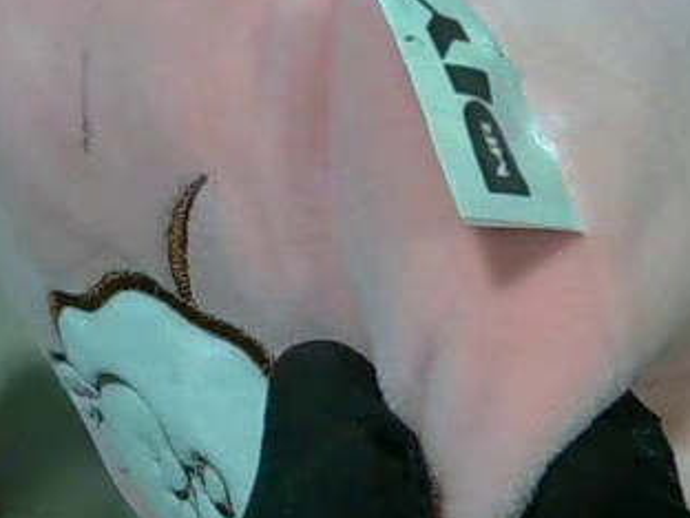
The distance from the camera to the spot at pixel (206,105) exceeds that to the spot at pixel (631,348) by 0.035 m.
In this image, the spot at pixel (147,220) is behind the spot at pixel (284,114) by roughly 0.025 m.
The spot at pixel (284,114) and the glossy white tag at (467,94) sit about 0.025 m from each other.
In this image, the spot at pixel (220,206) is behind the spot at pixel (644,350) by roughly 0.033 m.
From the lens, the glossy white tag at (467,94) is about 0.082 m away.
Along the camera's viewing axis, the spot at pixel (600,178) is 0.082 m out.
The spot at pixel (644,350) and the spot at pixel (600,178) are 0.016 m apart.
